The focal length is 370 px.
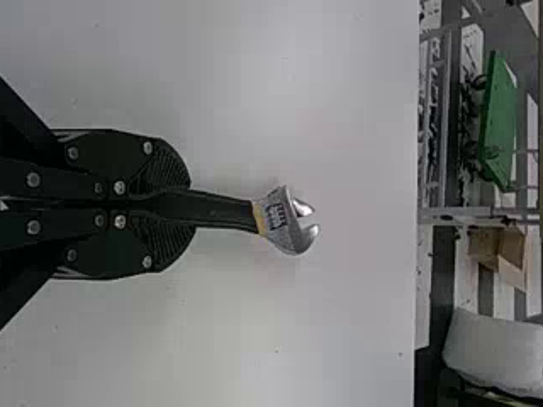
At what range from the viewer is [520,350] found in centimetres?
178.9

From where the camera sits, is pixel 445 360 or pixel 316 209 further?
pixel 445 360

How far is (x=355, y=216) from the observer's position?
0.36 meters

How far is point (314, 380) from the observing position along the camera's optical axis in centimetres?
32.0

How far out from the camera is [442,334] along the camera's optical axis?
2.07m

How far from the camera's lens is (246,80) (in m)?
0.29

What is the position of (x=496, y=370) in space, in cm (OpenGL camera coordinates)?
(118.0, -88.1, -182.0)

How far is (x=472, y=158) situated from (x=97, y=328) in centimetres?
255.3

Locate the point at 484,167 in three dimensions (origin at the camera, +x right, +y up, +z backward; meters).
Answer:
(1.337, 0.230, -2.188)

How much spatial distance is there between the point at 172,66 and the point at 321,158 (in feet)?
0.49

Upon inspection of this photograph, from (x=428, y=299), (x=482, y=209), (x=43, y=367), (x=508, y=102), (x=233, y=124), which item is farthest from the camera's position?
(x=508, y=102)

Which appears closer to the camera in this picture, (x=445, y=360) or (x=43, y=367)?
(x=43, y=367)

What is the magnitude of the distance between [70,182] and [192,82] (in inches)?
5.08

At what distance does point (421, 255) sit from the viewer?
1.96 metres

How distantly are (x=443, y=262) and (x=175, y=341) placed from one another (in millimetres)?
2199

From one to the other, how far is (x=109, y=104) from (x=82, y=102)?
0.55 inches

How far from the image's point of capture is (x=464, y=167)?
2.40 metres

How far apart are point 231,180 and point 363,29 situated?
241 millimetres

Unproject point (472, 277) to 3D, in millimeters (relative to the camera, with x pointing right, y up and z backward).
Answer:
(1383, -509, -2407)

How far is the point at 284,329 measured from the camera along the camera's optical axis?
0.985ft

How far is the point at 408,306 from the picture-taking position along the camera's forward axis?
1.382 feet

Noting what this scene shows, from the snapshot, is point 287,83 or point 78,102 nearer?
point 78,102

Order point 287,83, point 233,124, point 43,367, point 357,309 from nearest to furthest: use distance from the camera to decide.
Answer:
point 43,367 → point 233,124 → point 287,83 → point 357,309
